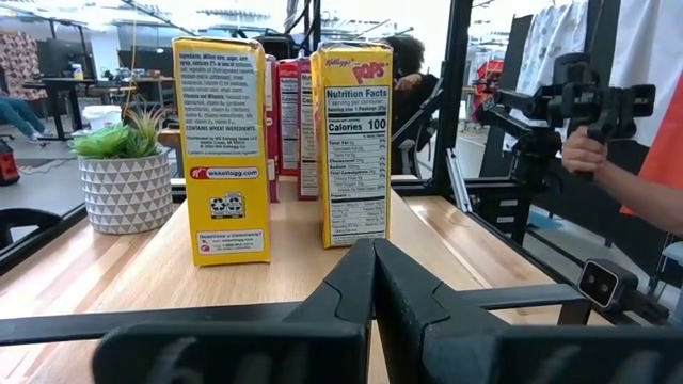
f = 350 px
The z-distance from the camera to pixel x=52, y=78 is 4.6 metres.
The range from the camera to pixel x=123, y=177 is 0.5 metres.
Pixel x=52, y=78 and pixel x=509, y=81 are 5.8 metres apart.
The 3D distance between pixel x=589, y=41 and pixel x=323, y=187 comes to 3.4 metres.
